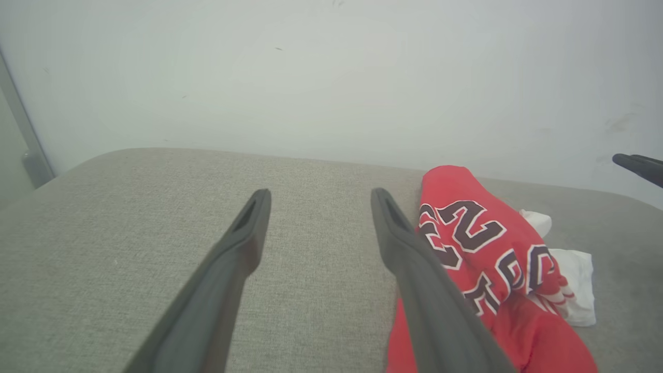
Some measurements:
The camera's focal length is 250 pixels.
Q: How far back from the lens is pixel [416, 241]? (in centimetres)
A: 7.8
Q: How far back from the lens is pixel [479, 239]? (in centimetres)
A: 20.9
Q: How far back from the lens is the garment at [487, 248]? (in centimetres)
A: 19.6
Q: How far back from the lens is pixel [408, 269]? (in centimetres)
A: 7.1
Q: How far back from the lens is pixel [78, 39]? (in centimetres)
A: 49.7
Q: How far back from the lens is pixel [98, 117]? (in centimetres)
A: 58.3
